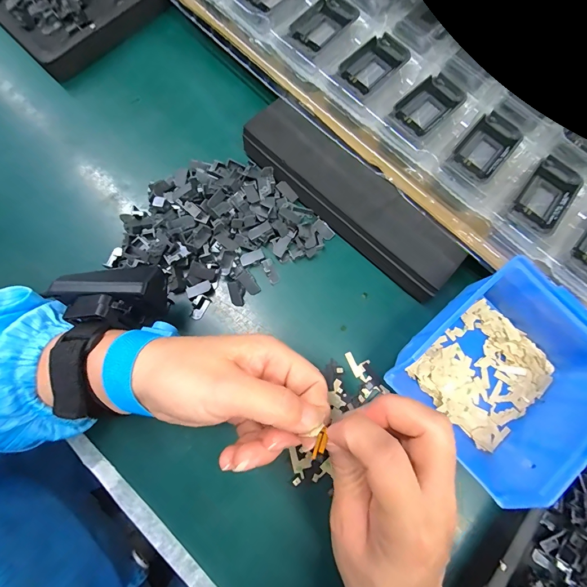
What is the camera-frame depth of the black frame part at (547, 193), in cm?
25.6
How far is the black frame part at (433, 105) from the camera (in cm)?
26.9
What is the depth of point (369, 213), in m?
0.271
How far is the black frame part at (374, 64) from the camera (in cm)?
27.5
